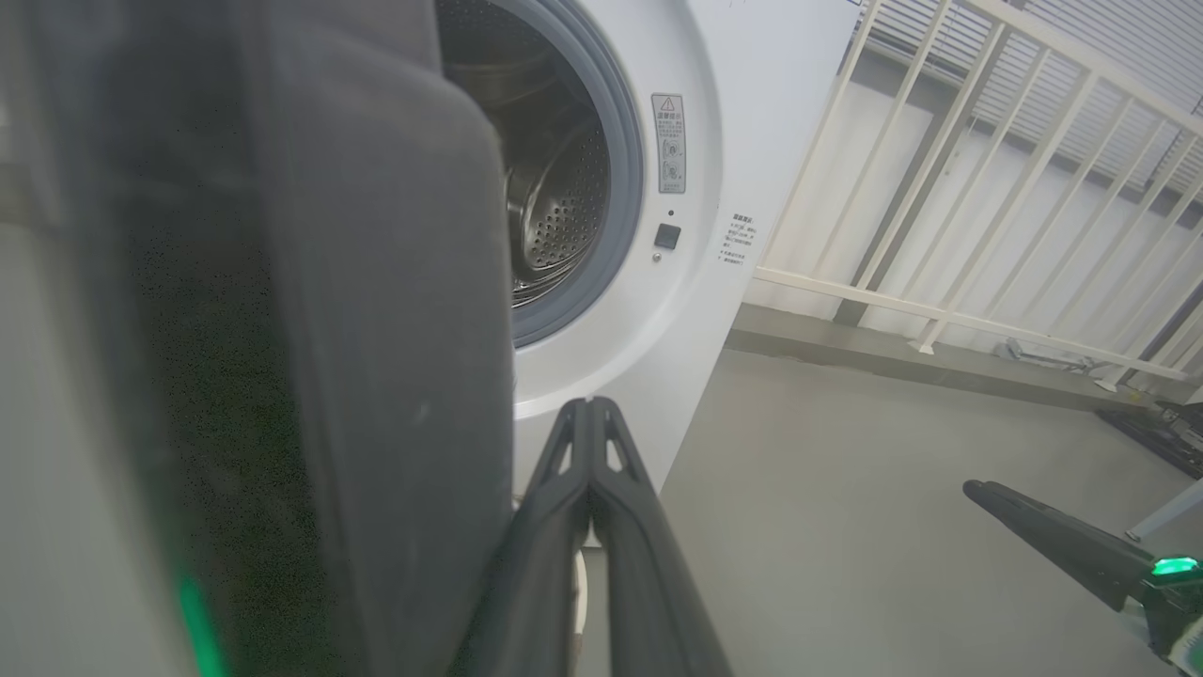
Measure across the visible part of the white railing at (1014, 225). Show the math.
Real size ≈ 78.7 cm
Opposite edges: (972, 328), (1088, 47)
Size in the image = √((1088 − 972)² + (328 − 47)²) = 304 px
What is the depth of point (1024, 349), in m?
1.510
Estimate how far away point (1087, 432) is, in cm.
140.2
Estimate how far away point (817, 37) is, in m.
0.357
